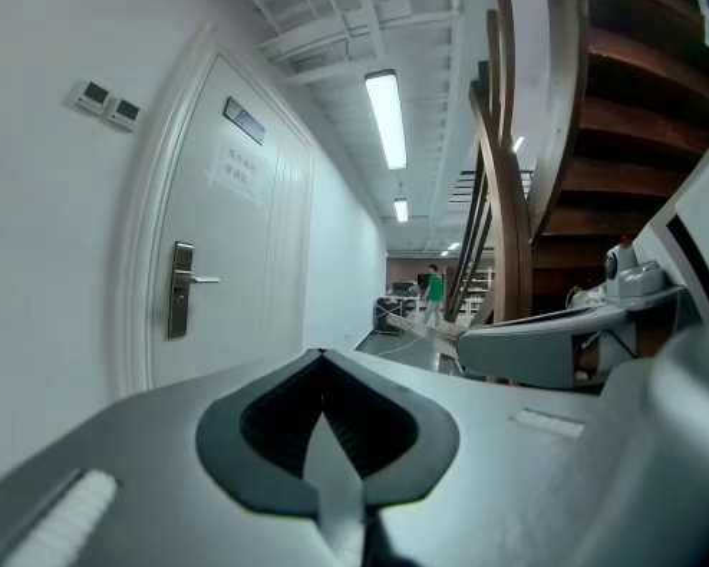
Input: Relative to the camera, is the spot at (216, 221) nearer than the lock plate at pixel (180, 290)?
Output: No
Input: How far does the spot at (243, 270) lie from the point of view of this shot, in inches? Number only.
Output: 35
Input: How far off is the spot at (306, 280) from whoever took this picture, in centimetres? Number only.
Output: 142
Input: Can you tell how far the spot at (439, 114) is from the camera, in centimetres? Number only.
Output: 151
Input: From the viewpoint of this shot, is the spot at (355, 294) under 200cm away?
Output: No
